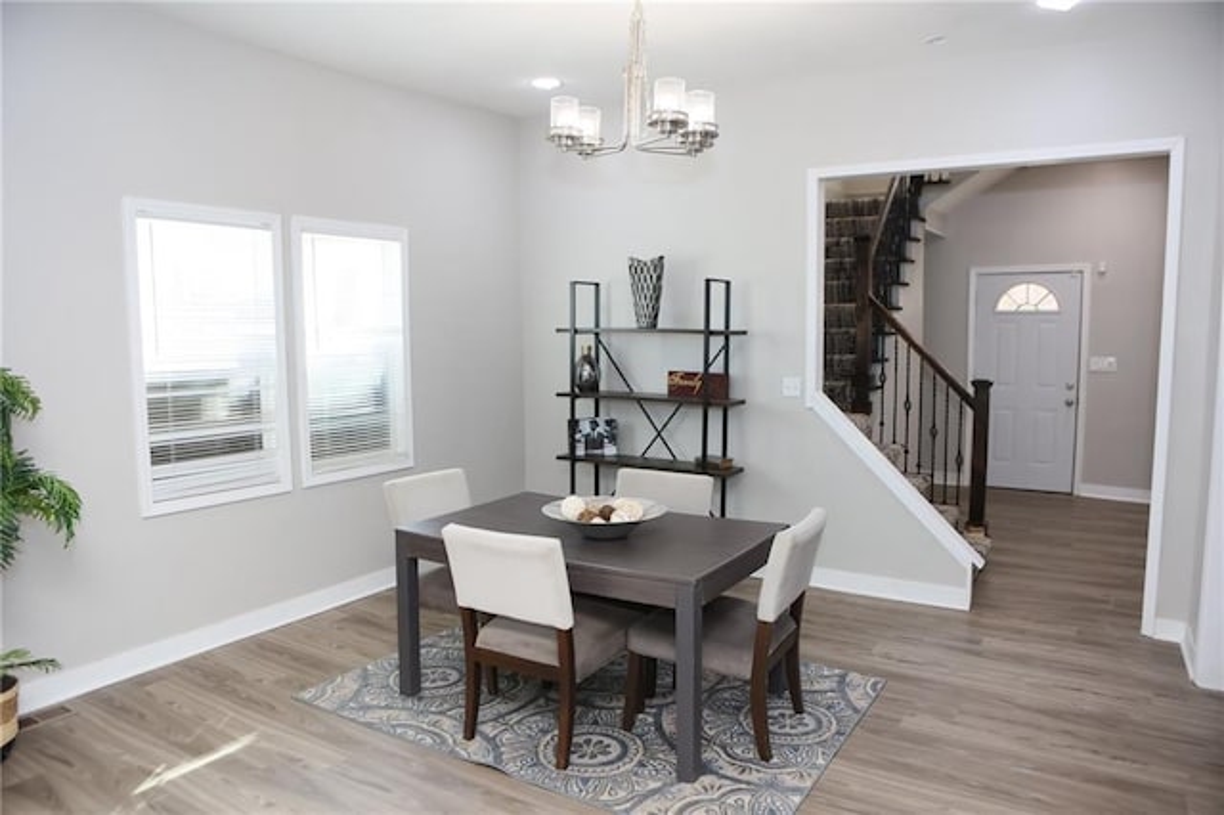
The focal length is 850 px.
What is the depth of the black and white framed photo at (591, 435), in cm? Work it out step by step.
Edges: (570, 431), (618, 431)
Actual size ≈ 30.7 cm
Size in pixels = 618 - 570 = 48 px
Depth = focal length * actual size / size in pixels = 850 * 30.7 / 48 = 543.6 cm
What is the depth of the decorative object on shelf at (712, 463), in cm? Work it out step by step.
Edges: (694, 462), (734, 462)
Actual size ≈ 23.7 cm
Size in pixels = 734 - 694 = 40 px
Depth = focal length * actual size / size in pixels = 850 * 23.7 / 40 = 503.6 cm
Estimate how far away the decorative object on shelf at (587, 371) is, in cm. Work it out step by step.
Edges: (586, 344), (586, 392)
Actual size ≈ 30.5 cm
Size in pixels = 392 - 344 = 48 px
Depth = focal length * actual size / size in pixels = 850 * 30.5 / 48 = 540.1 cm
